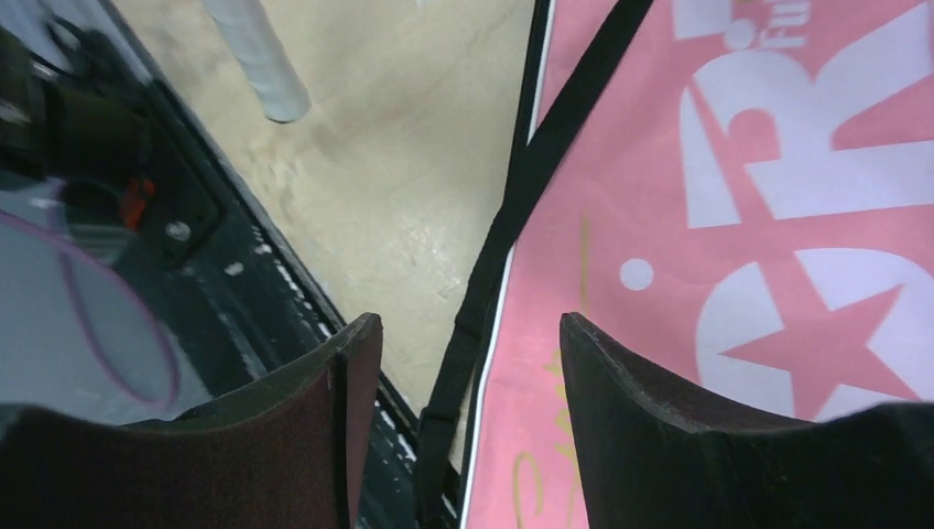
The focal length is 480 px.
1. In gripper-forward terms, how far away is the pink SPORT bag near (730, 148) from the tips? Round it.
10 cm more.
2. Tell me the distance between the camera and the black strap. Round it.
About 24 cm.
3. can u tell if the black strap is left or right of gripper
Confirmed: right.
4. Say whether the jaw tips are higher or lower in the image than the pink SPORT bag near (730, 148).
The jaw tips are lower in the image.
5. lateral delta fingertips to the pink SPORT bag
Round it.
Looks like 12 cm to the right.
